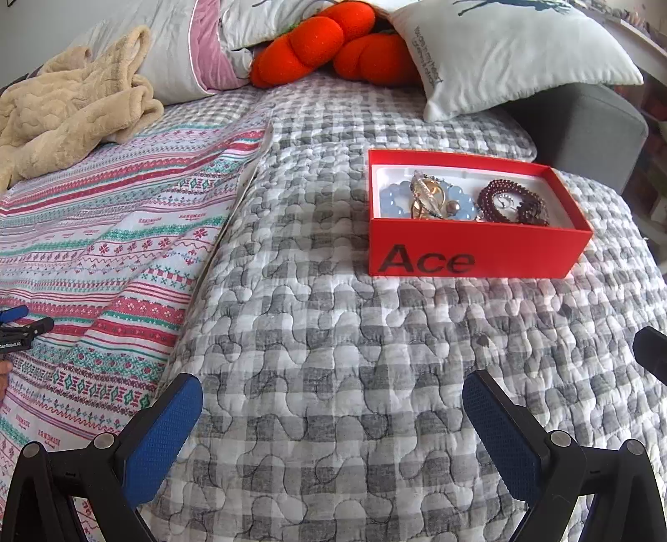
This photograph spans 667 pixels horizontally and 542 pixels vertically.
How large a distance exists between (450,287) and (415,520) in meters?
0.166

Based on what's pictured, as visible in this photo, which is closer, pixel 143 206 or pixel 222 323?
pixel 222 323

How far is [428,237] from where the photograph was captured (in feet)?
0.656

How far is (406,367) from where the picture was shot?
0.186m

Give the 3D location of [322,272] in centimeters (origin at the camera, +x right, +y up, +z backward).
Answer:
(-1.0, 0.6, -24.1)

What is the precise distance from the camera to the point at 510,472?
0.208 feet

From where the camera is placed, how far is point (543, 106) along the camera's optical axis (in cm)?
35.7

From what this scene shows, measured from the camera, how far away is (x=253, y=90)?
28.31 inches

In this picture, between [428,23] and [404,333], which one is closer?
[404,333]

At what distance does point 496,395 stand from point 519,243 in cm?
15.3

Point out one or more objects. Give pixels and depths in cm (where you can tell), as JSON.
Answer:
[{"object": "white liner", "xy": [559, 208], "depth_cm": 21.5}, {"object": "checked quilt", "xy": [333, 333], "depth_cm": 20.5}, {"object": "red box", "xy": [475, 249], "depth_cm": 20.5}, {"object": "pale blue bead bracelet", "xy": [391, 201]}, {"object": "dark red bead strand", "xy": [525, 206]}]

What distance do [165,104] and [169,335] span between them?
0.758 meters

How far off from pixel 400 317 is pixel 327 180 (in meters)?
0.177

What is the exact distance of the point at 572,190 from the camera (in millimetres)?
299

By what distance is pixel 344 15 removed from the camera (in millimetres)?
509

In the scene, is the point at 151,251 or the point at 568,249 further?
the point at 151,251

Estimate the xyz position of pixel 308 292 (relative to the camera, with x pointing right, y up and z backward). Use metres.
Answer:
(-0.020, -0.009, -0.230)

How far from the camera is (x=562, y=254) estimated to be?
19.7cm
